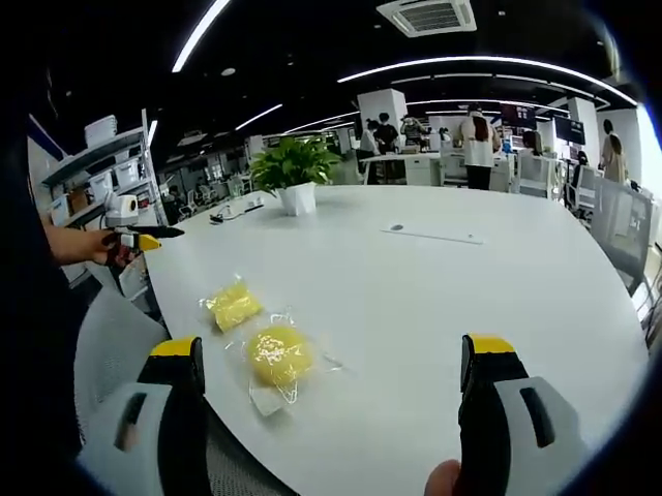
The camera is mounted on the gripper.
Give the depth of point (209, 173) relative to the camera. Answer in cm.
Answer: 527.6
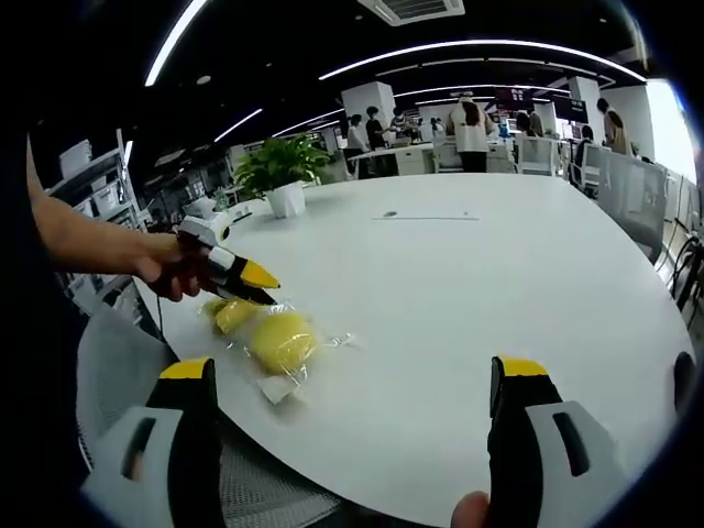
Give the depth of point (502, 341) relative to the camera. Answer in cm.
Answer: 21.1
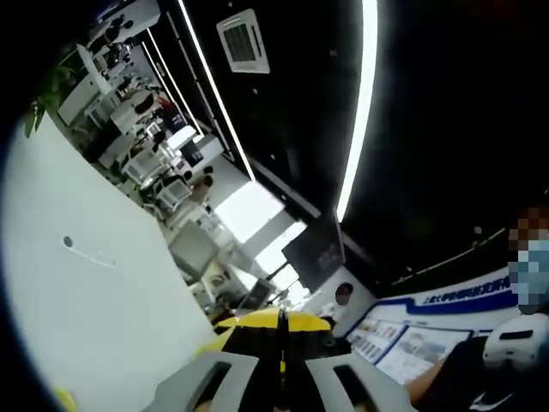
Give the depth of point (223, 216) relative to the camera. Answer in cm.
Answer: 538.4
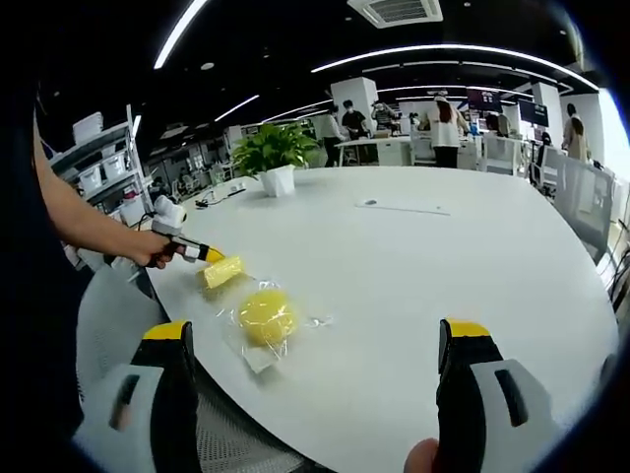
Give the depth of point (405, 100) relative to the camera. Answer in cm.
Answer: 546.5
